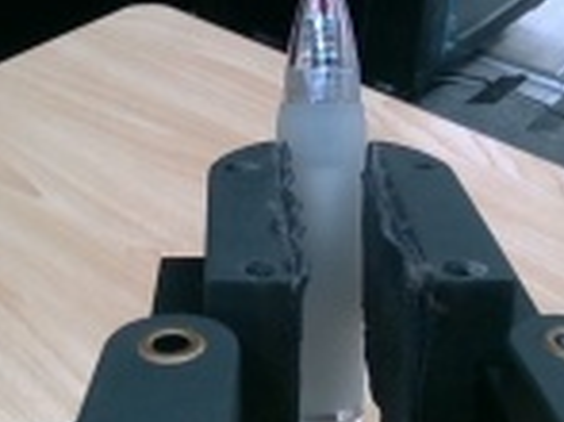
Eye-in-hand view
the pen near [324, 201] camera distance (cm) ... 9.9
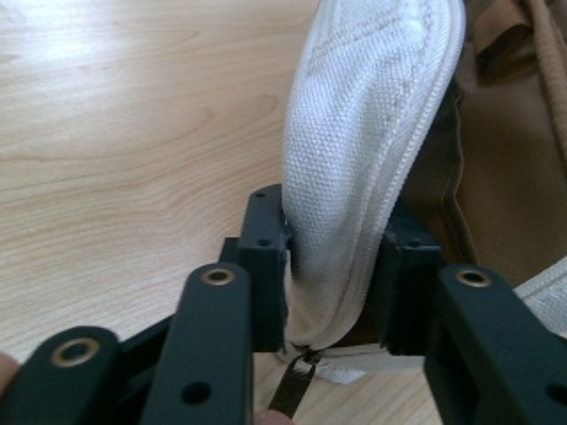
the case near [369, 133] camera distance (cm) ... 8.2
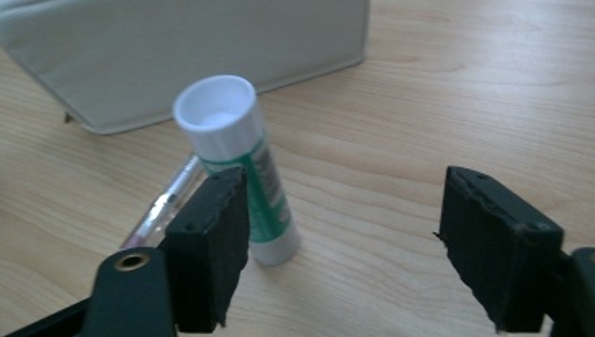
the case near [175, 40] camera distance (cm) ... 20.8
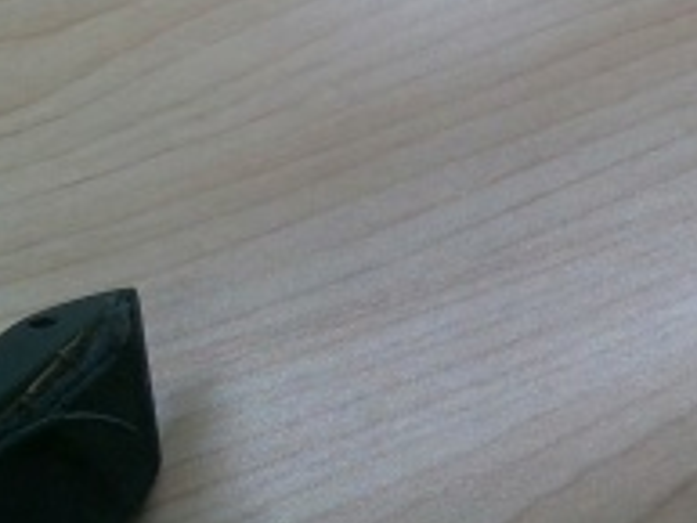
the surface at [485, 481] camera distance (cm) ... 9.2
